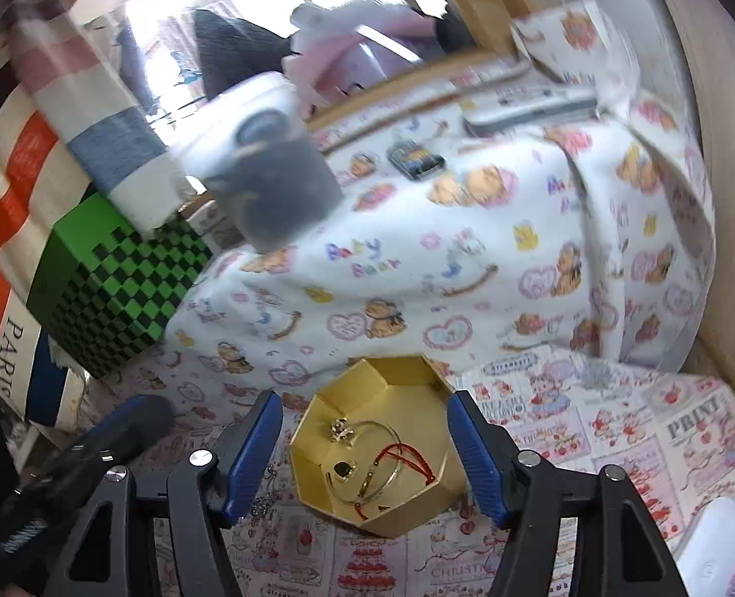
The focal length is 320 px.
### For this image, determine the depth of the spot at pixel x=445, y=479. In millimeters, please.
138 mm

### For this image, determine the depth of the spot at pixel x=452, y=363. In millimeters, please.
234 mm

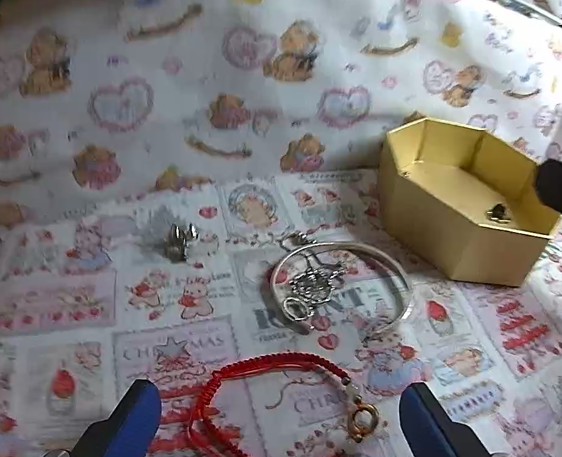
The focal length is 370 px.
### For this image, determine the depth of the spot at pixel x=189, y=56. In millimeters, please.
174 mm

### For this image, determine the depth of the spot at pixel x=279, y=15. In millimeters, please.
170 mm

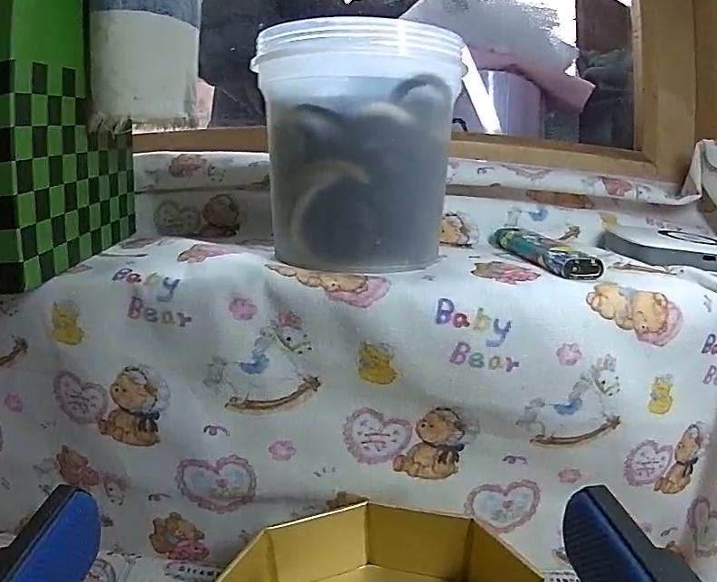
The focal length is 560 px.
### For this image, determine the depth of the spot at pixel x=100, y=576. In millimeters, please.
220 mm

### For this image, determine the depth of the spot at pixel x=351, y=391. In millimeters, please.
225 mm

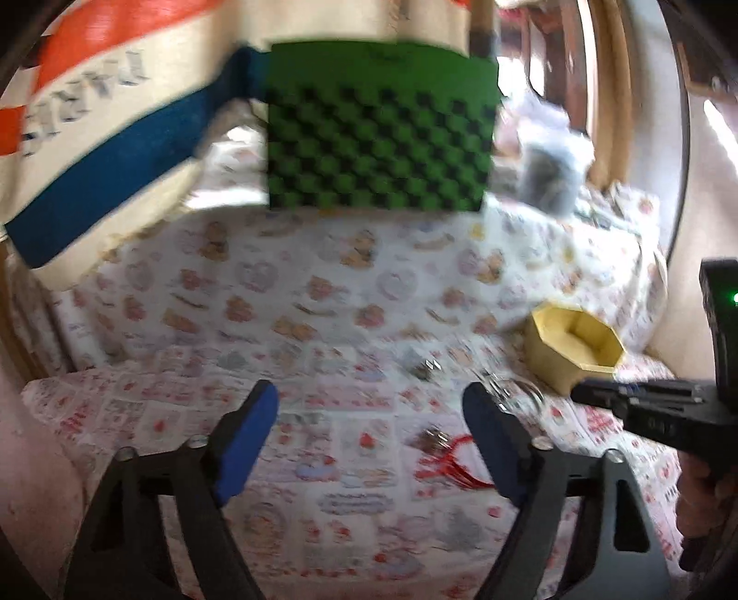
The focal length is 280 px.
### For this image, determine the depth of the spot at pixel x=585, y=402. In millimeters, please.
157 mm

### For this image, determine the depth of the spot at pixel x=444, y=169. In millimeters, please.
187 mm

